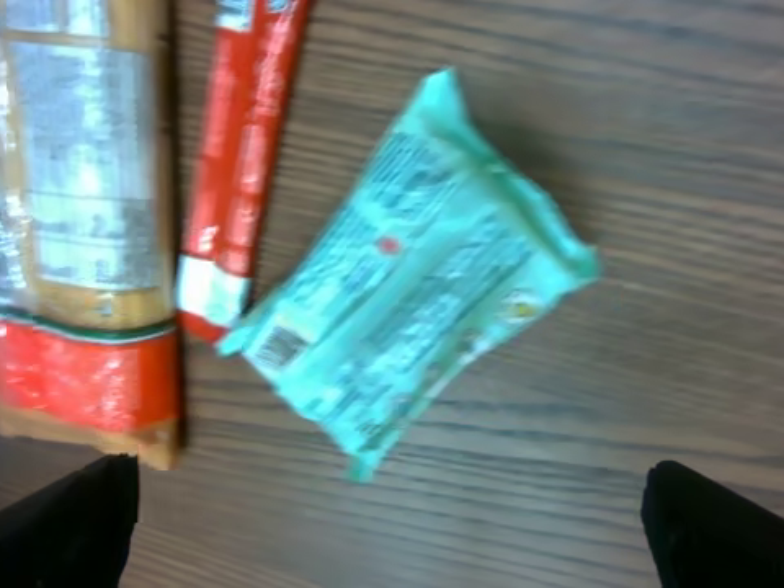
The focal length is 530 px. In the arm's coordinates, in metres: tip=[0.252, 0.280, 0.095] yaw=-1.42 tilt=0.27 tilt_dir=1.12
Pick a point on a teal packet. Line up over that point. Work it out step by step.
Teal packet: at (407, 260)
Where the gripper would land: (449, 335)
Offset right in the picture ≈ -0.014 m
Offset up in the picture ≈ 0.023 m
Picture right, in the arm's axes = (cos(yaw), sin(yaw)) = (cos(-1.42), sin(-1.42)) = (0.150, -0.989)
Picture up, in the arm's axes = (-sin(yaw), cos(yaw)) = (0.989, 0.150)
Move = offset right × picture right + offset up × picture up = -0.014 × (0.150, -0.989) + 0.023 × (0.989, 0.150) = (0.021, 0.017) m
Target = tip + move = (0.252, 0.280) + (0.021, 0.017) = (0.273, 0.297) m
Distance to move = √(0.021² + 0.017²) = 0.027 m
Lined up already (within 0.02 m)? 0.027 ≥ 0.02, so no
